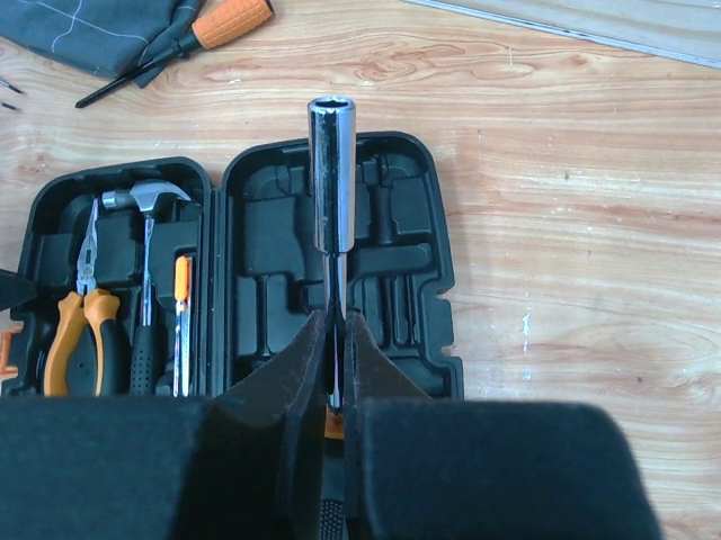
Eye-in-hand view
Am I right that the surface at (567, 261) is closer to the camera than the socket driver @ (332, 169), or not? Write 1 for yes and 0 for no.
0
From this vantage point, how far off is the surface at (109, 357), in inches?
Maybe 11.5 in.
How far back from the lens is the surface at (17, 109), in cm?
38.1 cm from the camera.
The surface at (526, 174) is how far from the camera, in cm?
The depth is 29.8 cm.
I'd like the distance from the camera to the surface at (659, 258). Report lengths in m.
Around 0.273 m.
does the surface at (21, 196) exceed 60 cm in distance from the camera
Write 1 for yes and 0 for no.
0
